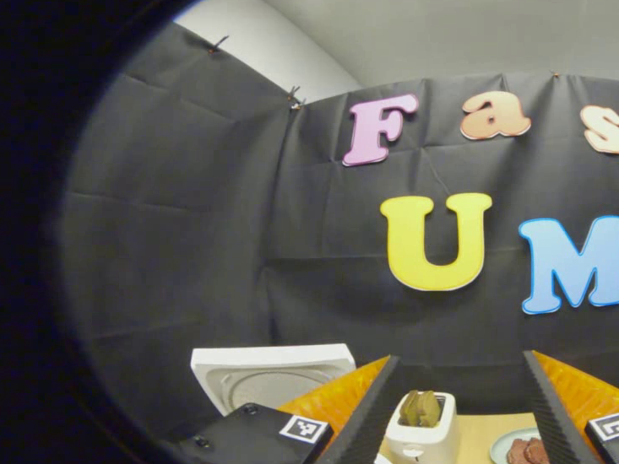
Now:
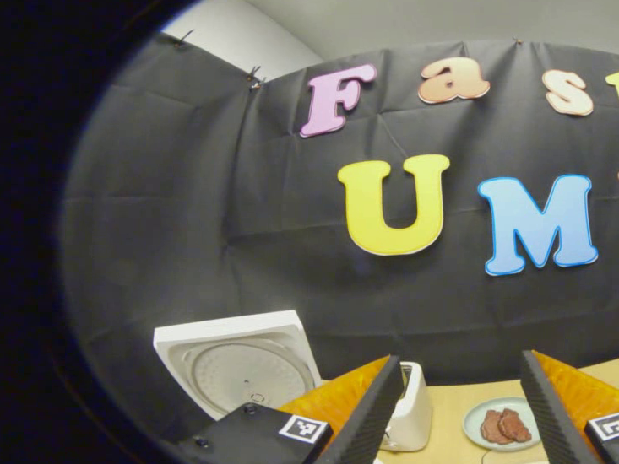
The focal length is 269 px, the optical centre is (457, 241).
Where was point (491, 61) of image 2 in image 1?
[530, 95]
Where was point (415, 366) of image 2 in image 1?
[448, 397]
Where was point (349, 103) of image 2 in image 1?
[391, 134]
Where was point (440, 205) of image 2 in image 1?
[481, 244]
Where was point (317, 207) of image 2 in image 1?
[359, 237]
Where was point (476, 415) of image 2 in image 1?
[504, 443]
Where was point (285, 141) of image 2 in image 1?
[326, 168]
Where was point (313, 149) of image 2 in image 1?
[355, 178]
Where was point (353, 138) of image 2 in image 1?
[396, 171]
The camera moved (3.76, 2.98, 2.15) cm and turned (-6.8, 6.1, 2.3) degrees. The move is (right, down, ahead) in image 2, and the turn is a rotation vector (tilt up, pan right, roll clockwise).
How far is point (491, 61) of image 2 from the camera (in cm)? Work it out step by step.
Same point in image 1: (530, 95)
Lens distortion: too large to triangulate
Estimated depth ≈ 80.6 cm
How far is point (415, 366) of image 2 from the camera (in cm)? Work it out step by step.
Same point in image 1: (448, 397)
Lens distortion: too large to triangulate
Estimated depth ≈ 61.6 cm
